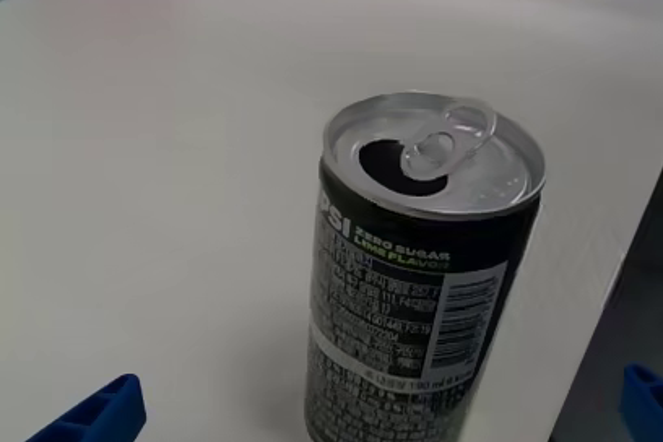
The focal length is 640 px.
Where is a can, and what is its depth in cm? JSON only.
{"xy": [421, 231], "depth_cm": 13.2}
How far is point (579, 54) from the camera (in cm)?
48.6
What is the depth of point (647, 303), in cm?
159.3
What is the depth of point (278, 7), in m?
0.49
